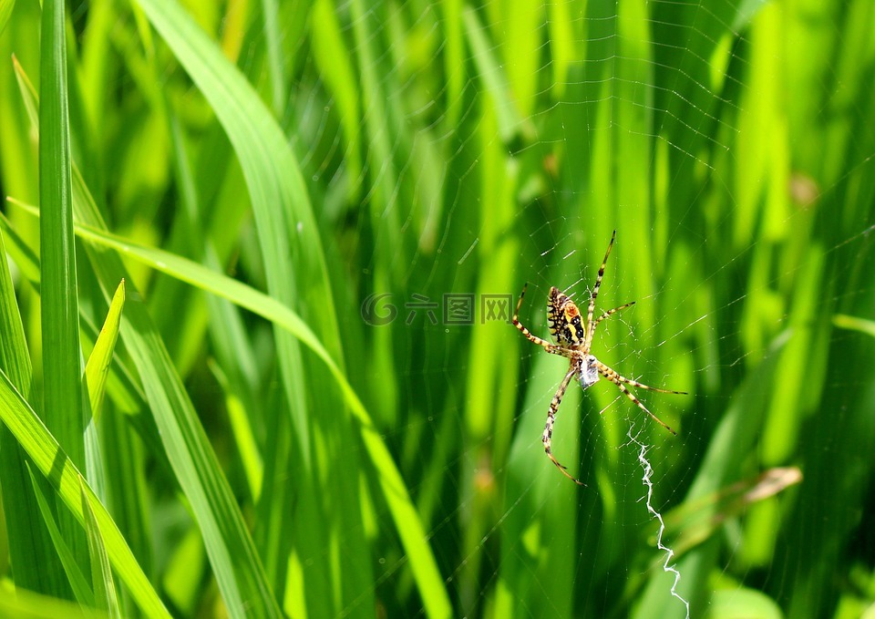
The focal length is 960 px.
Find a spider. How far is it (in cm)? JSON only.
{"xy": [580, 352], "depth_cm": 16.2}
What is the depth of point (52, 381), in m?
0.092
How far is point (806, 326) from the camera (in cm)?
13.2
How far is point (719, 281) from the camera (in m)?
0.134
